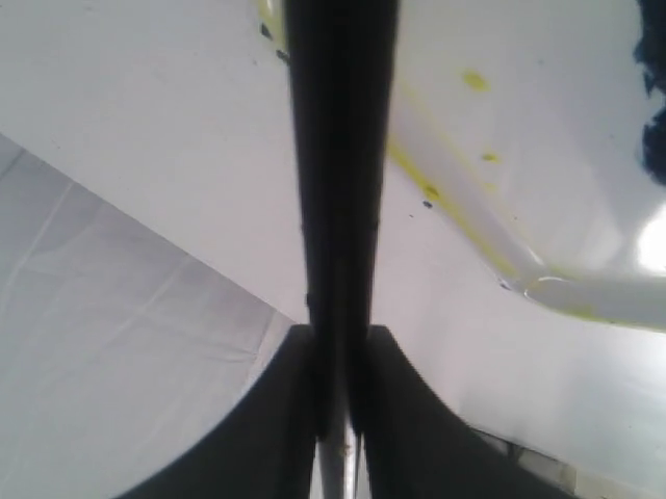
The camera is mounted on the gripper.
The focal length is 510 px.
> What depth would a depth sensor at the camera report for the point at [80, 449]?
around 0.509 metres
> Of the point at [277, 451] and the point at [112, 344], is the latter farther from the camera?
yes
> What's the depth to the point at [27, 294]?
around 0.460 metres
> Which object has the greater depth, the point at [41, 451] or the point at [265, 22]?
the point at [41, 451]
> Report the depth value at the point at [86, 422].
around 0.512 metres
